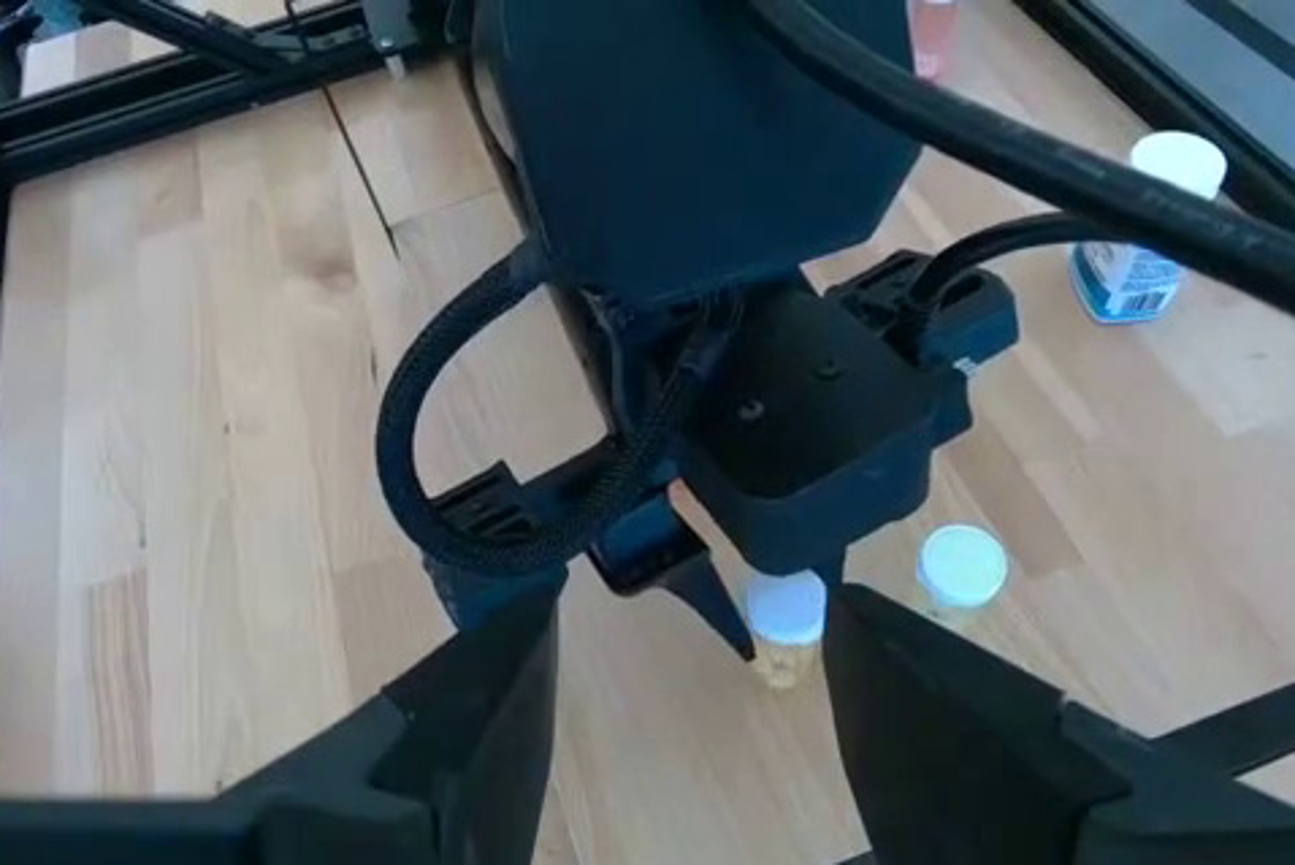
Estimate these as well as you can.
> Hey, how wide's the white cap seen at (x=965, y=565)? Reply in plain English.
Approximately 27 millimetres.
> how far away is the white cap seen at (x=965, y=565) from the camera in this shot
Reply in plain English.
That's 282 millimetres.
